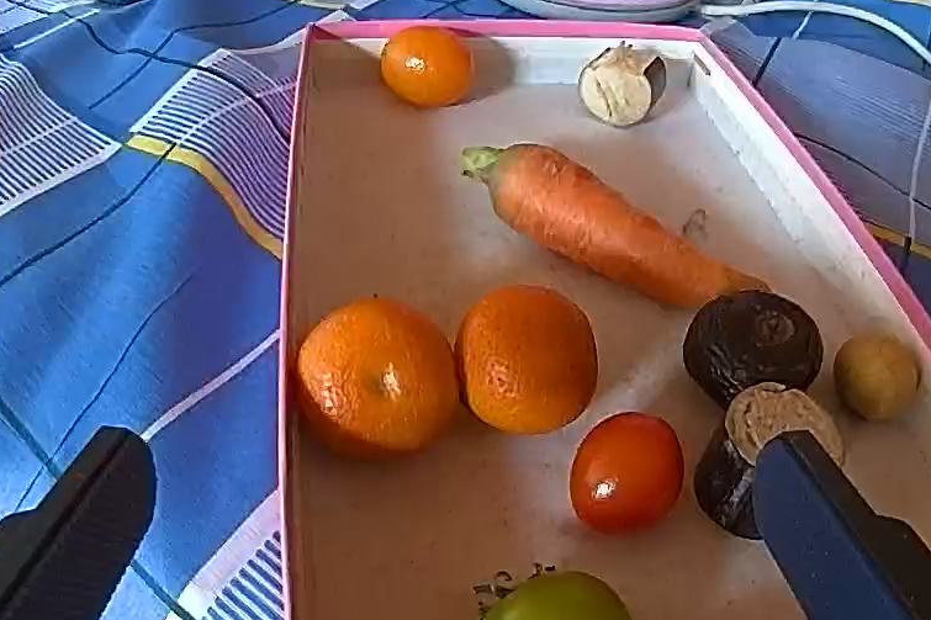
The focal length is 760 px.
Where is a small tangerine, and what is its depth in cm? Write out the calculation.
Position in the image: (424, 65)
Edge pixels: (380, 67), (476, 67)
Size in the image = 476 - 380 = 96 px
Real size ~ 4.0 cm
Distance from the camera = focal length * real size / size in the image = 760 * 4.0 / 96 = 31.7 cm
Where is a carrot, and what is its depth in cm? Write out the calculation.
Position in the image: (602, 226)
Edge pixels: (584, 270), (628, 200)
Size in the image = sqrt((628 - 584)**2 + (270 - 200)**2) = 83 px
Real size ~ 2.6 cm
Distance from the camera = focal length * real size / size in the image = 760 * 2.6 / 83 = 23.8 cm
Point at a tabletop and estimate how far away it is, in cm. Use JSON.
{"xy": [4, 206], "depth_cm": 25.7}
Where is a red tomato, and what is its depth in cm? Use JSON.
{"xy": [625, 470], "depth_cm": 16.6}
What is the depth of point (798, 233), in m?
0.268
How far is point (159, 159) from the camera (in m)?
0.273
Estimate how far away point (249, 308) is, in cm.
22.5
